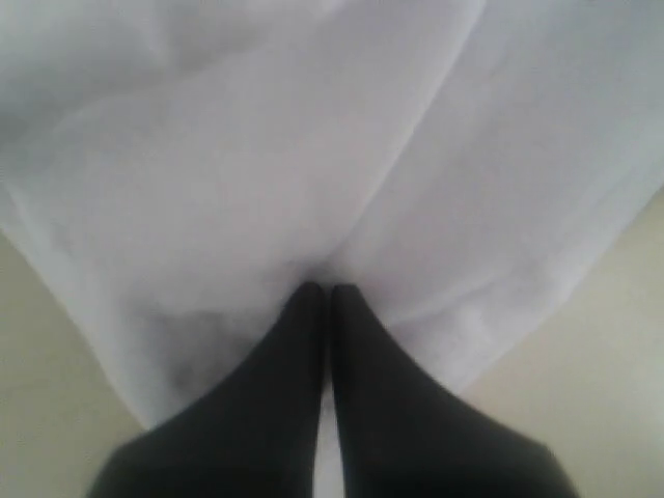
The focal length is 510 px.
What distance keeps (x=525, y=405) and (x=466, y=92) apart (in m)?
0.101

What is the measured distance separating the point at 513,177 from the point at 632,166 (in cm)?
3.4

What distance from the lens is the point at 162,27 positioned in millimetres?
91

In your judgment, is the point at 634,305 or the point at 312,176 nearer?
the point at 312,176

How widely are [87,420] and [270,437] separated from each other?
0.077m

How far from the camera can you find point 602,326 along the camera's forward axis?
15.5cm

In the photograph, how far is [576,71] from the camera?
12.0 centimetres

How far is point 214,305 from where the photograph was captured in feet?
0.392

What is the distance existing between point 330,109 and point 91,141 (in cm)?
4.8

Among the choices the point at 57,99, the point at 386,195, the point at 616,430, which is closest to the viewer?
the point at 57,99

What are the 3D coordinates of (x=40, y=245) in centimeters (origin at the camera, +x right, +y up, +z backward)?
(-5.8, -0.4, -10.3)

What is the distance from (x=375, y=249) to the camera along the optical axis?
126 mm

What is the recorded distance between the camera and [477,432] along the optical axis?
0.064 metres

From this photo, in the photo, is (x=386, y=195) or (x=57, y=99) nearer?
(x=57, y=99)

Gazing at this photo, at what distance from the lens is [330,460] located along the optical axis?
148 mm

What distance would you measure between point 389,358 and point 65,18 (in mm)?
80

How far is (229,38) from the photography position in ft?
0.315

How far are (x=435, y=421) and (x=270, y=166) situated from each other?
63 mm

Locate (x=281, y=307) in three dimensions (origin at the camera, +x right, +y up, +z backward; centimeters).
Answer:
(-1.2, -2.0, -12.5)

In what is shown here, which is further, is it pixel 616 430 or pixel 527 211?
pixel 616 430

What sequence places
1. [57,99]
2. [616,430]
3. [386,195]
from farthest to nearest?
1. [616,430]
2. [386,195]
3. [57,99]

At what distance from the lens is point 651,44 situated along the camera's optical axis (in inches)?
4.81

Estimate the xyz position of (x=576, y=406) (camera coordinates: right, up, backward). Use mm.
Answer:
(80, -58, -167)
